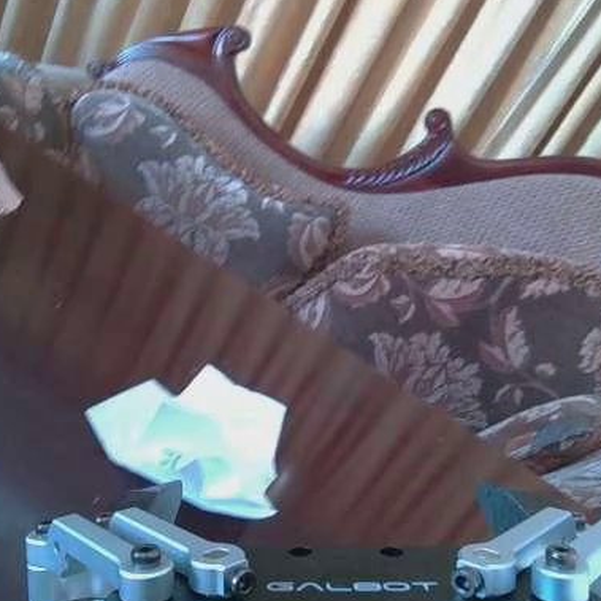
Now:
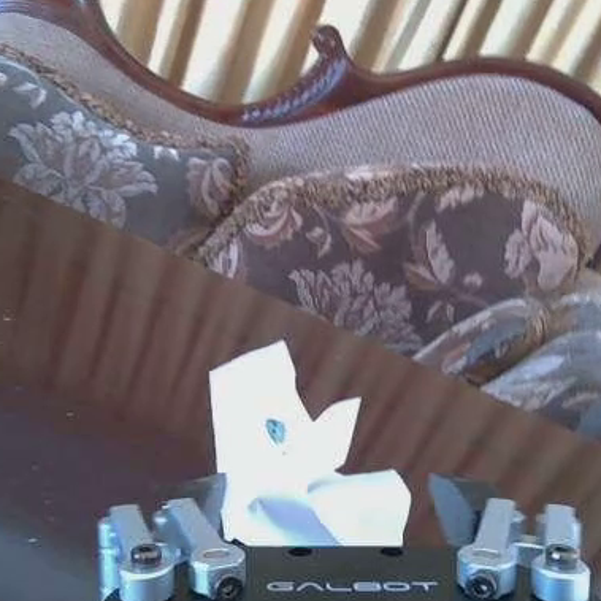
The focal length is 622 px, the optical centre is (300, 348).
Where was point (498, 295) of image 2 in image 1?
[569, 388]
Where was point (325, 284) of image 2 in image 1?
[402, 350]
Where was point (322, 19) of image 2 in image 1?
[434, 101]
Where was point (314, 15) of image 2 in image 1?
[426, 94]
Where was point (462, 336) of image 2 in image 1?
[528, 423]
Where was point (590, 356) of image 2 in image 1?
out of view
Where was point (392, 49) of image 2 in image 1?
[495, 137]
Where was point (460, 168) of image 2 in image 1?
[548, 261]
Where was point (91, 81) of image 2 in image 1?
[215, 130]
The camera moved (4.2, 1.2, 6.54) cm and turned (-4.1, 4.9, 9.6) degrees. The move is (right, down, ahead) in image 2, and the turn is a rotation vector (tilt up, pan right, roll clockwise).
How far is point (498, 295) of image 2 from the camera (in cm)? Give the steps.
In image 1: (569, 388)
Lens distortion: small
Corrected for the turn = (569, 388) rotated by (4.1, -4.9, -9.6) degrees = (507, 303)
Disparity in x = 507 - 498 = 9 px, too small to triangulate
Estimated depth ~ 124.9 cm
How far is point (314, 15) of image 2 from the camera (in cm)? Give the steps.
In image 1: (426, 94)
Lens distortion: small
Corrected for the turn = (426, 94) rotated by (4.1, -4.9, -9.6) degrees = (326, 30)
Disparity in y = 30 - 15 = 15 px
Pixels from centre = 30 - 348 = -318 px
Depth = (focal length * move down - pixels from centre * move ahead) / disparity = (622 * 1.2 - (-318) * 6.54) / 15 = (746.4 - (-2079.72)) / 15 = 2826.12 / 15 = 188.4 cm
